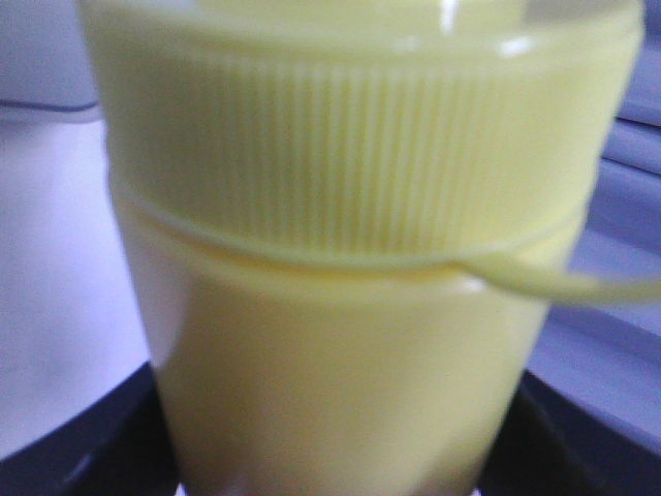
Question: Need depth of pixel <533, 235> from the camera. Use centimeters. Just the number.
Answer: 15.1

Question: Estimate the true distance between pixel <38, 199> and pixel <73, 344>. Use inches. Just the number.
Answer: 3.0

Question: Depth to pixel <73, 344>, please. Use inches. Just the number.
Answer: 9.4

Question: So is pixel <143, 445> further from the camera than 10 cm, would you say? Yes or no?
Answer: no

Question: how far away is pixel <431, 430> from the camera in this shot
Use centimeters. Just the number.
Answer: 6.7

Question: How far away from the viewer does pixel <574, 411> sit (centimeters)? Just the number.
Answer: 7.2

